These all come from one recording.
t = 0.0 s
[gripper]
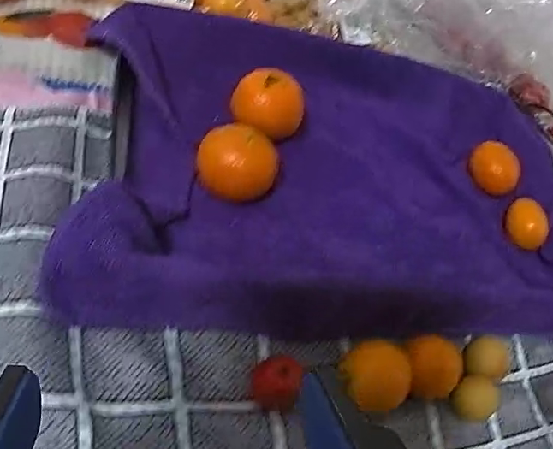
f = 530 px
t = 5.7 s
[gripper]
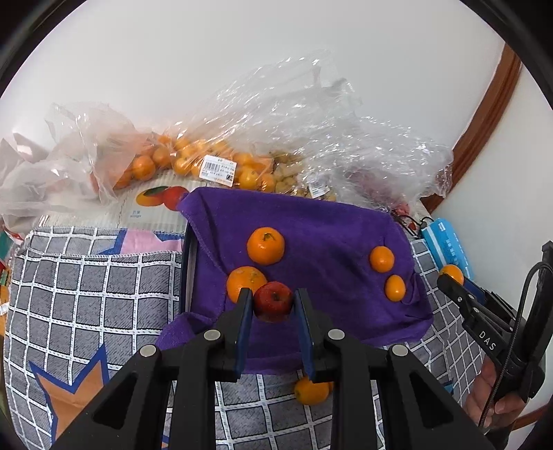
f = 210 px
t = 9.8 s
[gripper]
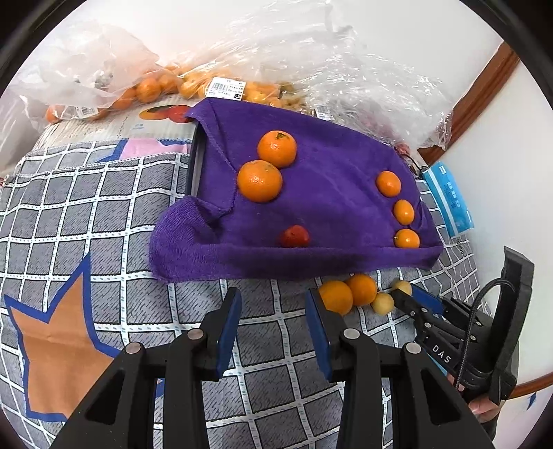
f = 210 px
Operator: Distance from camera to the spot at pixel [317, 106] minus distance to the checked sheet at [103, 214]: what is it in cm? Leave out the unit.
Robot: 13.5
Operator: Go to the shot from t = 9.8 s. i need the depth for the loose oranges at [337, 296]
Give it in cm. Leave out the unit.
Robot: 16.1
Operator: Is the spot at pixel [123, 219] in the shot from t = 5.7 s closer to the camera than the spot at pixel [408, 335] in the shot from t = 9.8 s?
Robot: nope
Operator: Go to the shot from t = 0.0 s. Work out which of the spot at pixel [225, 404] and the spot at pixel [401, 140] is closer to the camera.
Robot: spot at pixel [225, 404]
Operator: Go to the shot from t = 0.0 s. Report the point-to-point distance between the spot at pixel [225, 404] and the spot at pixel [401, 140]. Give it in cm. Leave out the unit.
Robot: 22.8
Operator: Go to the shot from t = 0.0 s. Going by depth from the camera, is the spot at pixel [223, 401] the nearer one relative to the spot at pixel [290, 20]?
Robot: yep
